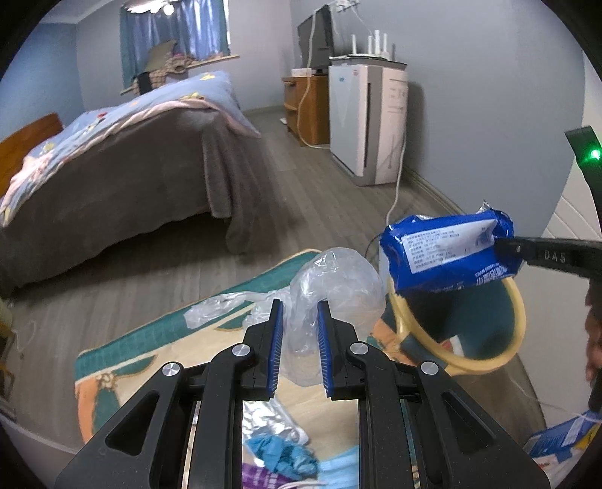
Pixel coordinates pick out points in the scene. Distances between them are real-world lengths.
Tell me how far it is between the point at x=248, y=308 and the point at x=199, y=202. A rough figure will do. Write numbers in words.
Forty-five centimetres.
Tell me how far it is between the point at x=313, y=316 and the point at x=320, y=149. A rough figure will do. Write numbers in words.
One hundred forty-six centimetres.
Tell me how far it is between the point at x=448, y=392 and the point at x=177, y=236. A rough figure will do. Write numbers in words.
Ninety-six centimetres.
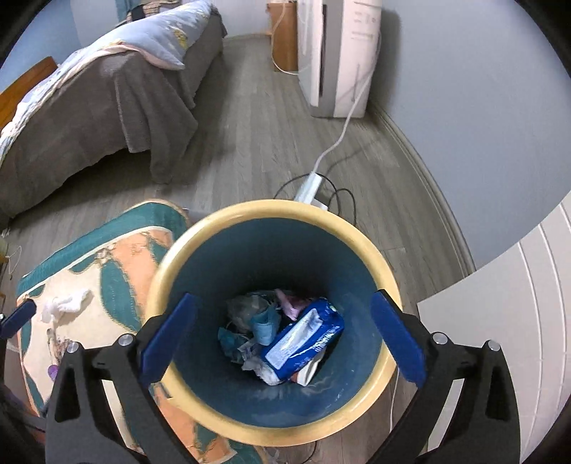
Tell me how far it is between the point at x=353, y=144 and the point at x=464, y=173. A rough figure will do. Write numbers in words.
Forty-one centimetres.
Tell me how far it is between the point at x=433, y=321 and the point at x=294, y=142. A rough figure will do. Write numbers in words.
Sixty-seven centimetres.
Tell me how far it is between the point at x=375, y=251 and the point at x=314, y=74. A rough figure will do. Write numbers in words.
Seventy-three centimetres.
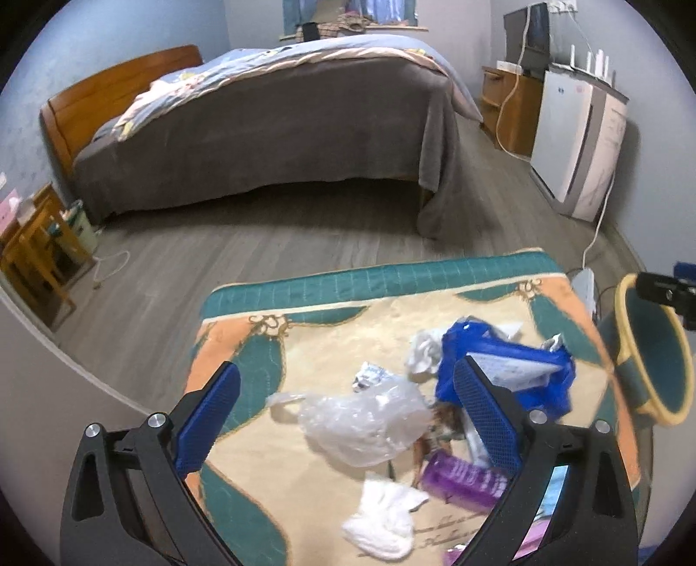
Tell me how far it is between the point at x=517, y=241 and the point at x=184, y=188. A rough figure will do. Write numbers in words.
One hundred eighteen centimetres.
Tell me how far it is between the point at x=217, y=345 and the point at x=249, y=294. A rough figure will do. Write numbers in words.
Eight centimetres.
Tell me how far it is between the point at x=484, y=82 and the point at x=527, y=375. A rough figure will do. Write numbers in words.
One hundred ninety-two centimetres.
